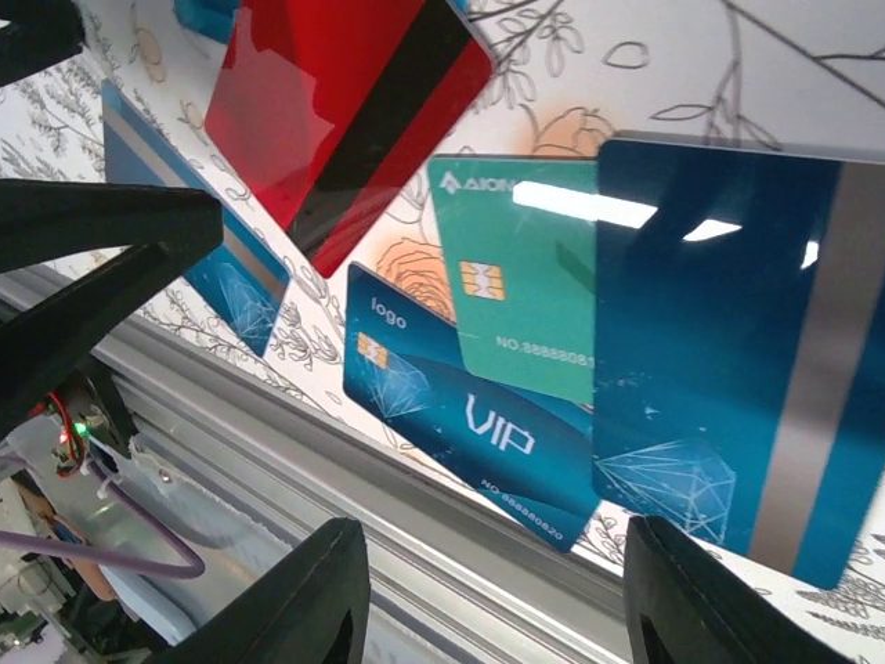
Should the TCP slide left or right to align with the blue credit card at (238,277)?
left
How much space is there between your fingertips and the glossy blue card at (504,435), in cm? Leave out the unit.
6
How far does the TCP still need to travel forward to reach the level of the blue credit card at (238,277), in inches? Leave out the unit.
4
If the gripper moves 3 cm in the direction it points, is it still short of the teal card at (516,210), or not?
yes
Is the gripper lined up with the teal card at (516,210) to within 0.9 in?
no
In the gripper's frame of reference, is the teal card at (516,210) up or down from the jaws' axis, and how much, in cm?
up: 4
